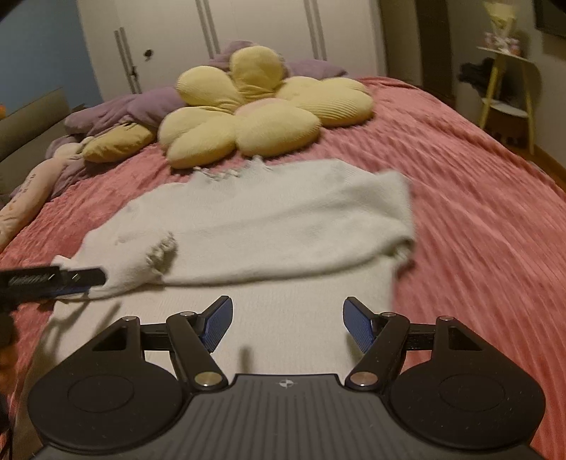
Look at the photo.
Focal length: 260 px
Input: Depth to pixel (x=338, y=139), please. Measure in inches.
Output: Maybe 16.5 in.
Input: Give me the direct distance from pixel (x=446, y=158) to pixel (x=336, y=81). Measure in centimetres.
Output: They're about 36.5 cm apart.
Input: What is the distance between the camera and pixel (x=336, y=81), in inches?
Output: About 21.7 in.
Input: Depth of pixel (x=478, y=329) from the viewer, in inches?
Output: Looks like 5.7 in.
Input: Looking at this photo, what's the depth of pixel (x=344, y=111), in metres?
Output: Its depth is about 0.455 m.
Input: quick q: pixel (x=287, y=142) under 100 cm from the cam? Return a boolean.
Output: True
